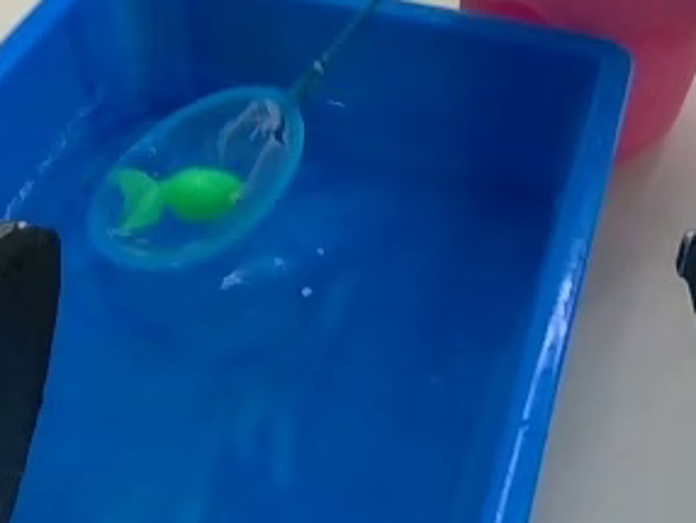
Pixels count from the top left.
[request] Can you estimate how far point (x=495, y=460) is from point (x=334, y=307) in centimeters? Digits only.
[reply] 10.5
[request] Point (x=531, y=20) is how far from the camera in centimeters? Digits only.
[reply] 30.9
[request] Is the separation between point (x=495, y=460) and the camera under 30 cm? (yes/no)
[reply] yes
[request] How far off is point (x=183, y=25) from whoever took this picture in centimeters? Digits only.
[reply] 33.0
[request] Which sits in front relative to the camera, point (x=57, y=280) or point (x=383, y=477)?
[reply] point (x=57, y=280)
